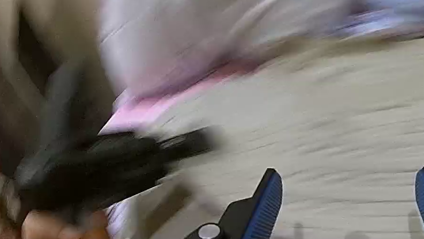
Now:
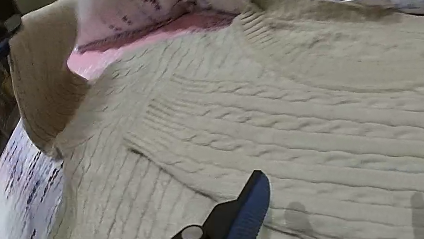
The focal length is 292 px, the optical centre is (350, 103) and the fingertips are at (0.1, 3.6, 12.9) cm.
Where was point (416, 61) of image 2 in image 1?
[418, 78]
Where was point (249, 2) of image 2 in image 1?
[272, 50]
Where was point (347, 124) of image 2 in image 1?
[359, 144]
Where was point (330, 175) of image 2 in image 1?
[346, 191]
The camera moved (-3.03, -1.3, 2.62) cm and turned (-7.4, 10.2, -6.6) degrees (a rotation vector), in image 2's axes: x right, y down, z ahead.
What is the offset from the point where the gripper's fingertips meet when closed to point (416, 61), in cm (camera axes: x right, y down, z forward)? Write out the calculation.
Same point in image 1: (418, 78)
Lens distortion: small
With the camera's turn undone = (418, 78) rotated by (7.4, -10.2, 6.6) degrees = (370, 46)
Shift in x = 370 - 416 = -46 px
Pixels from centre = 370 - 350 = 20 px
Depth = (focal length · move right - pixels from centre · move ahead) / shift = (292 · (-3.03) - 20 · 2.62) / (-46) = (-884.76 - 52.4) / (-46) = -937.16 / (-46) = 20.4 cm
Right of the camera ≈ 4.8 cm
Down from the camera ≈ -3.0 cm
Offset = (right, down, depth) - fingertips = (4.8, -3.0, 20.4) - (0.1, 3.6, 12.9) = (4.7, -6.6, 7.5) cm
Between the fingers? no
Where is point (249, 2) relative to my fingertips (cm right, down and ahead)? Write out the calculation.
Same point in image 1: (272, 50)
Lens distortion: too large to triangulate
Depth ≈ 25.0 cm
Right of the camera ≈ -9.4 cm
Down from the camera ≈ -9.4 cm
Offset = (right, down, depth) - fingertips = (-9.4, -9.4, 25.0) - (0.1, 3.6, 12.9) = (-9.5, -13.0, 12.1) cm
Between the fingers? no
